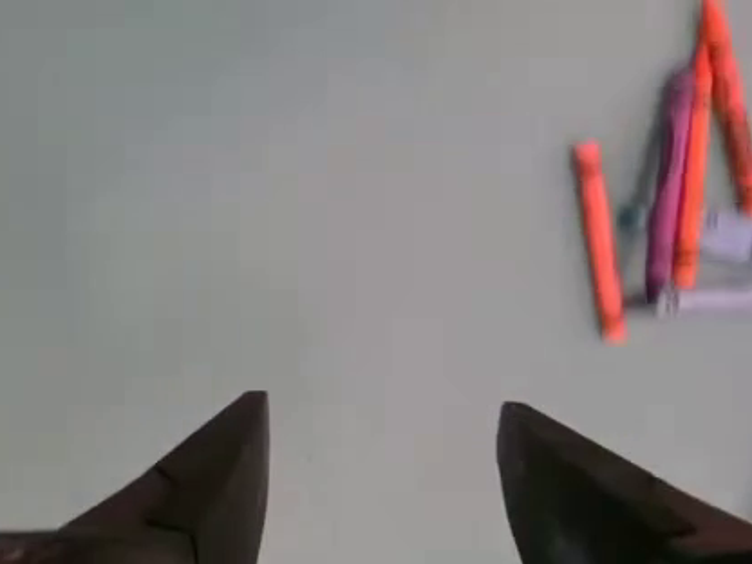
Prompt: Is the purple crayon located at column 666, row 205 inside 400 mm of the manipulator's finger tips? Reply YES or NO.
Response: YES

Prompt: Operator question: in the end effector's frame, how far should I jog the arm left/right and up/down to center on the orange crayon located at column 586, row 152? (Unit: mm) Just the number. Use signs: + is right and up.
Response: (86, 40)

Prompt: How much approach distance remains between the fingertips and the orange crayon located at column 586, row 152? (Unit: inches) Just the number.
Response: 5.4

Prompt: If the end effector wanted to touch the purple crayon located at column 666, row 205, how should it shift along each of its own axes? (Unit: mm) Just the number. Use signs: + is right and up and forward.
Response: (120, 20, 136)

